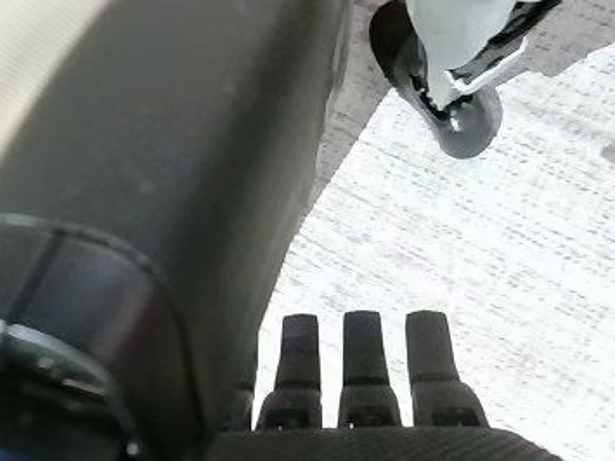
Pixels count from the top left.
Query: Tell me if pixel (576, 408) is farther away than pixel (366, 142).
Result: no
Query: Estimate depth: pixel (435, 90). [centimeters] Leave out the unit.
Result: 53.8
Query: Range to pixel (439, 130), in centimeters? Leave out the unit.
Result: 58.9
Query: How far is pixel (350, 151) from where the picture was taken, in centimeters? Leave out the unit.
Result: 63.6
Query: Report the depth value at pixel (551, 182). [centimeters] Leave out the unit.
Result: 57.4
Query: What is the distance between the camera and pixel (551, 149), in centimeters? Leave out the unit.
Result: 57.8
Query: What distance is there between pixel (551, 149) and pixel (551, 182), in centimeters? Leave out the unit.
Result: 3.4
